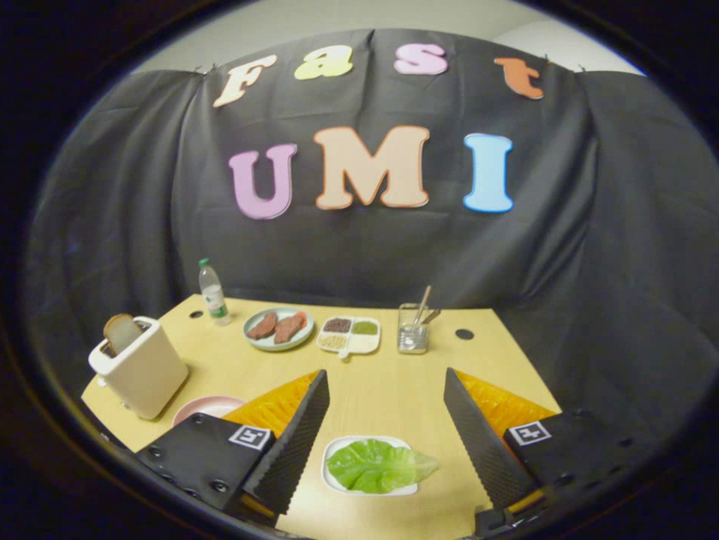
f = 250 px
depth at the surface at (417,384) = 45.7 cm.
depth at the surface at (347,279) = 86.7 cm.
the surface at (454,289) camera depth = 80.4 cm.
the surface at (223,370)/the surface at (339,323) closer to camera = The surface at (223,370).
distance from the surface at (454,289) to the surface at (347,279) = 37.6 cm.
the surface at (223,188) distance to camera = 82.0 cm.
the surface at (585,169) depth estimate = 55.3 cm.
